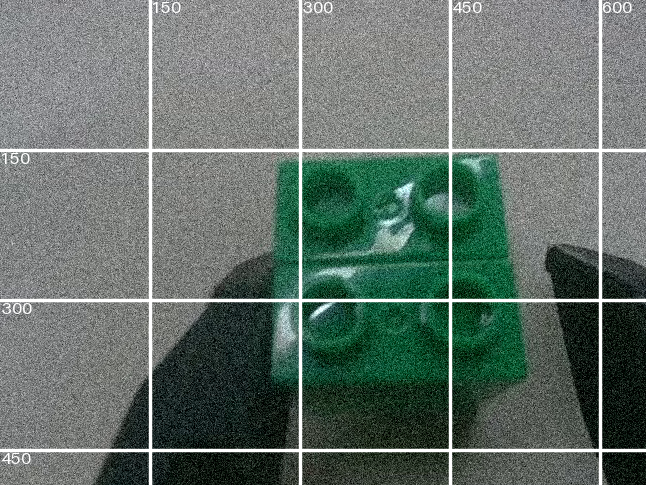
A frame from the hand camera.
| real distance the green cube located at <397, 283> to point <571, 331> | 3 centimeters |
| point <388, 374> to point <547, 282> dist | 4 centimeters |
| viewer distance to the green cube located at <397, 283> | 8 centimeters |
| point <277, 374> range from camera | 7 centimeters |
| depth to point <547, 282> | 9 centimeters |
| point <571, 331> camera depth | 9 centimeters |
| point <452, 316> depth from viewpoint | 7 centimeters |
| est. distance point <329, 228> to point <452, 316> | 2 centimeters |
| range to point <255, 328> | 8 centimeters |
